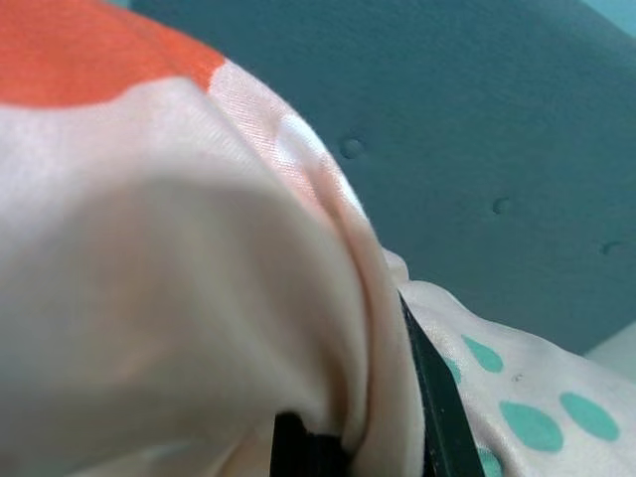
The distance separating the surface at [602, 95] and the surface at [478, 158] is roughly 5 in.
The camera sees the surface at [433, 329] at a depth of 4 in.
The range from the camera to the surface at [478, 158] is 17 in.
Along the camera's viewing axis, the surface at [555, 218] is 19 in out.
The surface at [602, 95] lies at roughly 16 in from the camera.
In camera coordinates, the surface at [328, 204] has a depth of 3 in.
